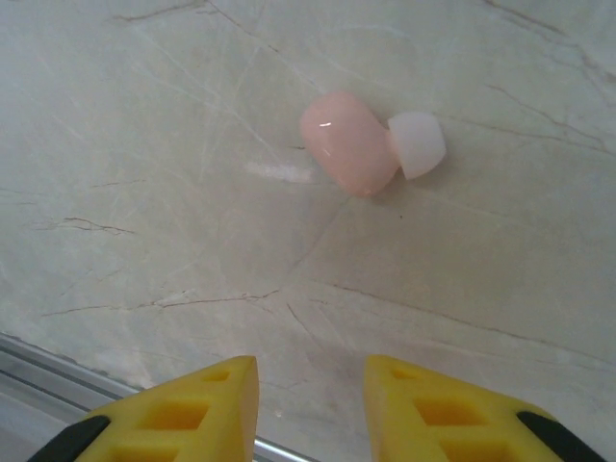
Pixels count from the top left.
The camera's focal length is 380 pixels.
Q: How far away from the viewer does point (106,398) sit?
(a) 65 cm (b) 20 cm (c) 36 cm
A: (b)
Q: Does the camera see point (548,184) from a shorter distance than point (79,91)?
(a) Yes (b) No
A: (a)
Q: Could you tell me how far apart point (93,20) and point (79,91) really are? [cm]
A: 2 cm
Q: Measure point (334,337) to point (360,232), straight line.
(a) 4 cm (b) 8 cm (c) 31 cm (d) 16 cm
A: (a)
